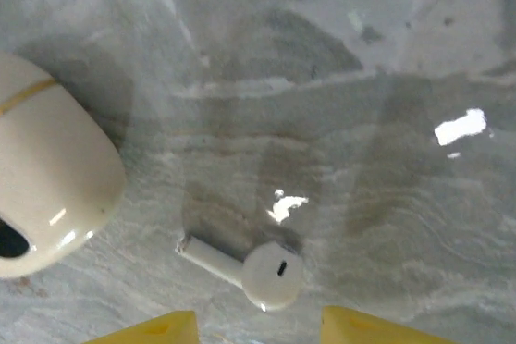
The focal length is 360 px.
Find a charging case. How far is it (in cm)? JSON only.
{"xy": [42, 172], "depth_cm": 7.4}
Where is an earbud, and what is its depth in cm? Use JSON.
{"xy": [269, 276], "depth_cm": 9.7}
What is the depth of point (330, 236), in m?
0.091
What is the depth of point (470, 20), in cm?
6.3
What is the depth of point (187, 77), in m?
0.076
